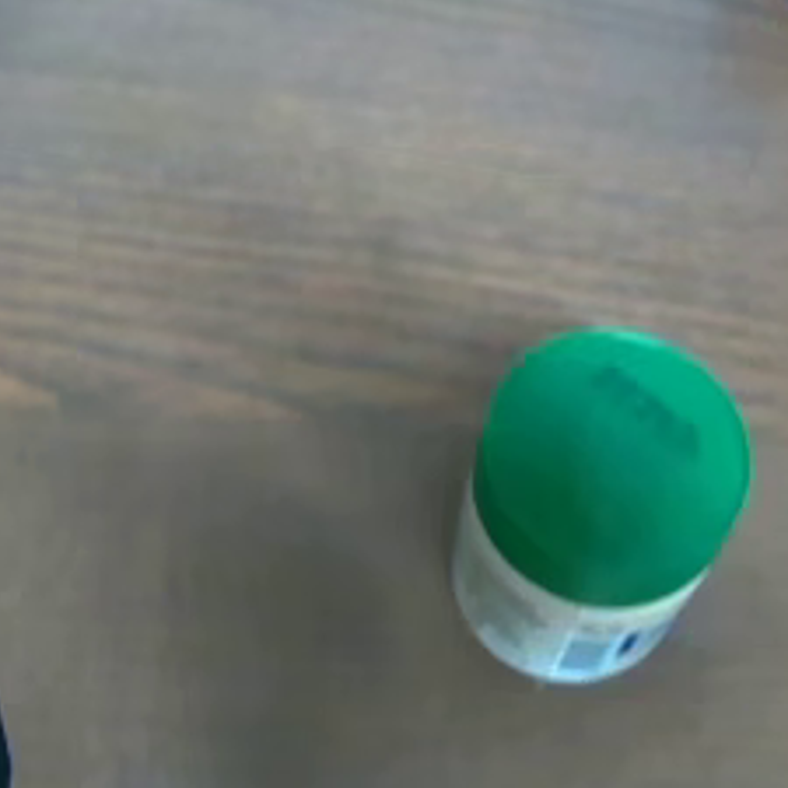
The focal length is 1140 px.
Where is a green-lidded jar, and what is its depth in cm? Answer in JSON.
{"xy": [607, 495], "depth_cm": 26.5}
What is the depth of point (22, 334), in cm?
36.3
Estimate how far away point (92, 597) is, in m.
0.319
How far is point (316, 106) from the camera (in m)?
0.439
